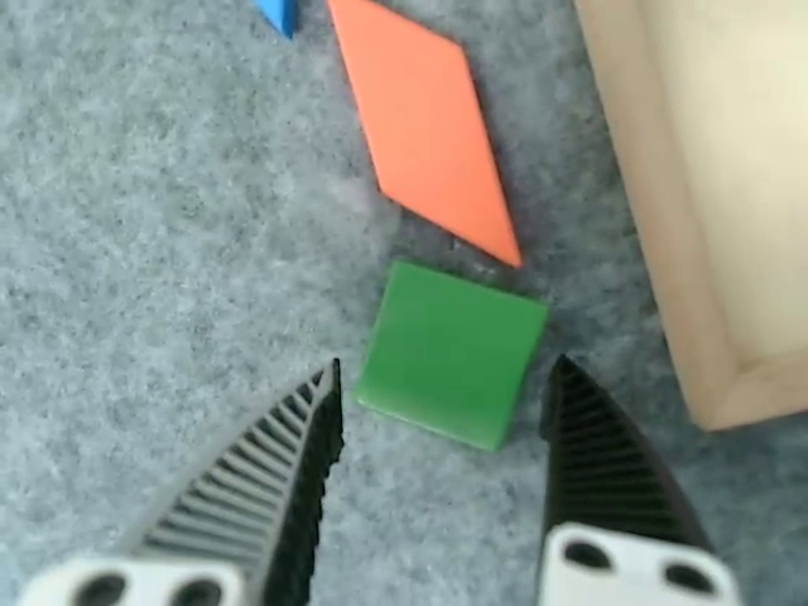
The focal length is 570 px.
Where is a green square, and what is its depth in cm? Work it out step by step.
Location: (452, 355)
Edge pixels: (372, 332), (523, 379)
Size in pixels = √((523 - 372)² + (379 - 332)²) = 158 px
Physical size ≈ 3.5 cm
Distance = focal length × physical size / size in pixels = 570 × 3.5 / 158 = 12.6 cm
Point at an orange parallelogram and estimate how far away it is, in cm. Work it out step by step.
Location: (422, 119)
Edge pixels: (369, 149), (483, 116)
Size in pixels = √((483 - 369)² + (149 - 116)²) = 119 px
Physical size ≈ 2.6 cm
Distance = focal length × physical size / size in pixels = 570 × 2.6 / 119 = 12.5 cm
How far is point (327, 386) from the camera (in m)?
0.110
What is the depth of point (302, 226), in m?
0.139
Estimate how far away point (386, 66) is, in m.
0.123
